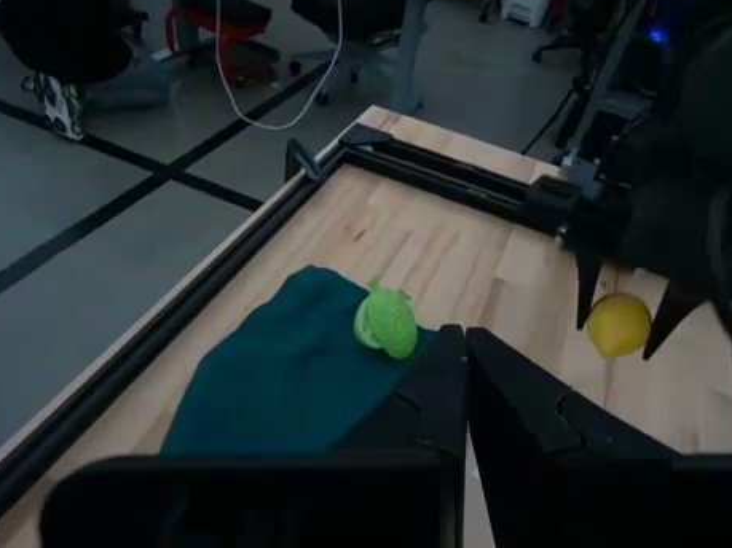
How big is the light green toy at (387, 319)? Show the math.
Real size ≈ 6.2 cm
Edges: (359, 307), (419, 334)
Size in pixels = √((419 − 359)² + (334 − 307)²) = 66 px
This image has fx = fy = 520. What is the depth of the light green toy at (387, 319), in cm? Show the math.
Depth = focal length × real size / size in pixels = 520 × 6.2 / 66 = 48.8 cm
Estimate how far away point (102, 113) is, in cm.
223.3
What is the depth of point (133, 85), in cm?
225.2
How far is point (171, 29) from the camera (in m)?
2.69
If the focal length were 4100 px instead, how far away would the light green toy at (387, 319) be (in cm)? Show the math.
Depth = focal length × real size / size in pixels = 4100 × 6.2 / 66 = 385.2 cm
